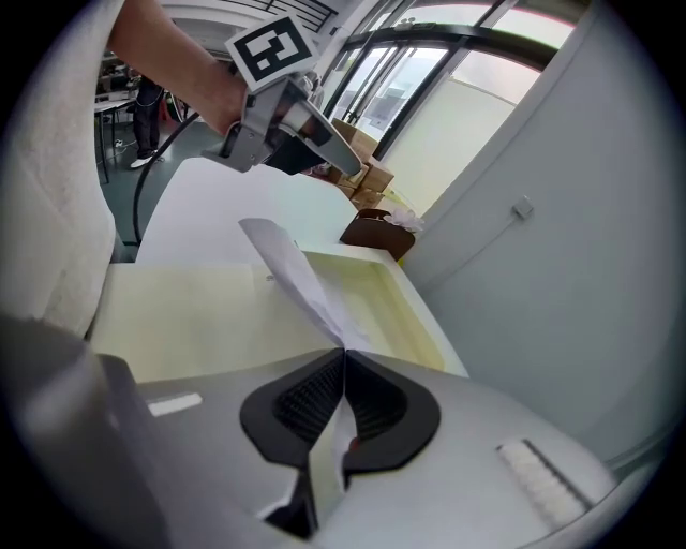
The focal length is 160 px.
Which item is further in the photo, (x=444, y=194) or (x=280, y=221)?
(x=444, y=194)

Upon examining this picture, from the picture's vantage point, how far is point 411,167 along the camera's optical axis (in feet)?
4.024

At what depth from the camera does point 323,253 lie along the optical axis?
0.825 ft

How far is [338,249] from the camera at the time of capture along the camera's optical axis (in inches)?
11.07

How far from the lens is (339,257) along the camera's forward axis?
0.274 meters

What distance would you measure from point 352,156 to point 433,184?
4.219 feet

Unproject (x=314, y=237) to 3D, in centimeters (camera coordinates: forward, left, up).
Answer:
(36.9, 7.0, 7.9)

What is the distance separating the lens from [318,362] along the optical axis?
87mm

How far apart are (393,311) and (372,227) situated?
0.640 feet

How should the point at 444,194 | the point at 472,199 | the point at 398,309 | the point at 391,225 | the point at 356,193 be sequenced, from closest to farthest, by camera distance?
the point at 398,309 < the point at 391,225 < the point at 472,199 < the point at 444,194 < the point at 356,193

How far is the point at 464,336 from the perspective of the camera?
0.757 metres

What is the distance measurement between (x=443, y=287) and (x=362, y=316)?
78.2cm

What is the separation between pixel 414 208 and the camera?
125.5cm

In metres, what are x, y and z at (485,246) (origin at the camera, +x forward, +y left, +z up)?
(0.666, -0.712, 0.129)

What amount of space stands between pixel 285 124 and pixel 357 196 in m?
1.095

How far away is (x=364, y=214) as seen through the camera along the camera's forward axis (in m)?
0.444

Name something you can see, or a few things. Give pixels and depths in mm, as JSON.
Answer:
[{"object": "cream box", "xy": [402, 312], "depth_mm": 307}]

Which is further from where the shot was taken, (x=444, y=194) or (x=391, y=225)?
(x=444, y=194)
